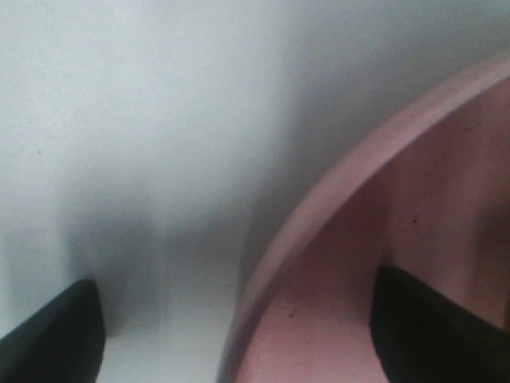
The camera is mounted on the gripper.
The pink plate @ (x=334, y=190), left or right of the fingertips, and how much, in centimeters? I'd say 2.6 cm right.
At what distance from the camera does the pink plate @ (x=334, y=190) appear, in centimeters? It's 10.8 cm away.
